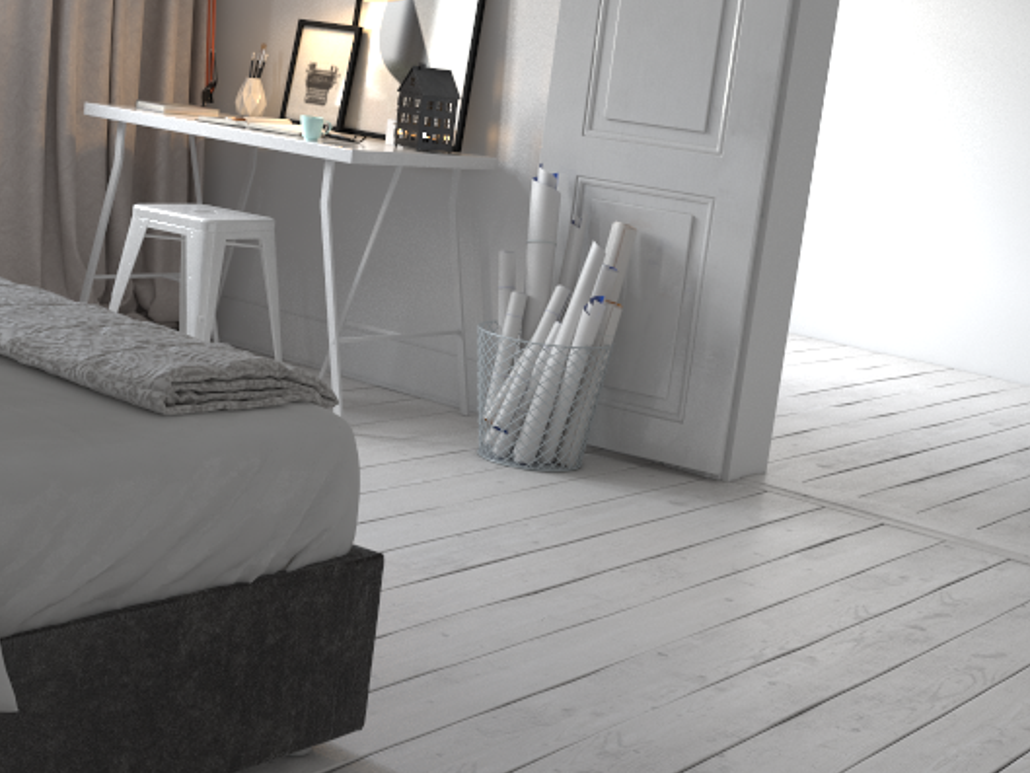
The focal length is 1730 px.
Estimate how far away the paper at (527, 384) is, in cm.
469.6
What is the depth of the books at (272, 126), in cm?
507.0
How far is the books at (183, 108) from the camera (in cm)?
532.1
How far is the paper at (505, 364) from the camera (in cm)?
476.1
